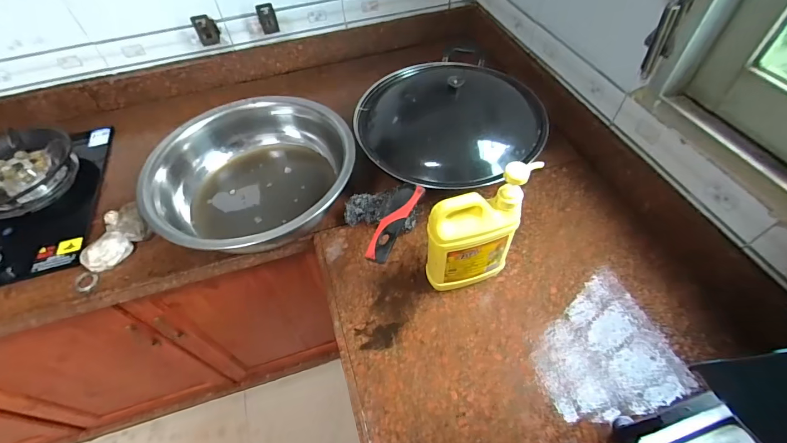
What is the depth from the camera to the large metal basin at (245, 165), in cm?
72.0
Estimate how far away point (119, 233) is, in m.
0.66
